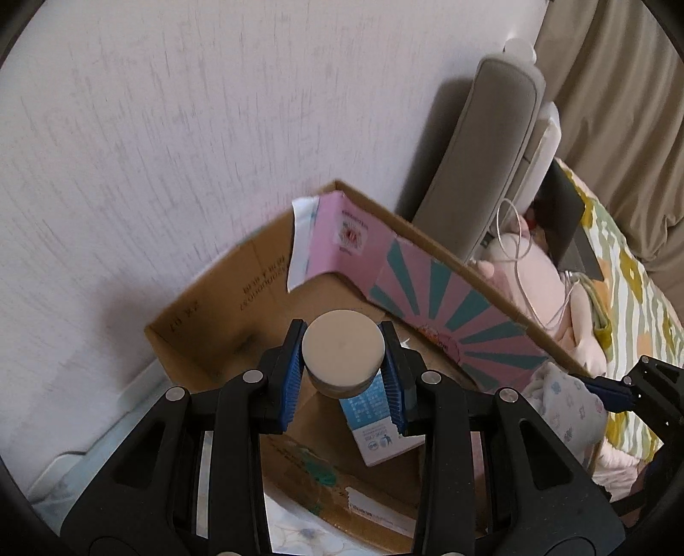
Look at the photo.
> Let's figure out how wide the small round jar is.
~33 mm.
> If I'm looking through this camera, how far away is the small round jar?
~99 mm.
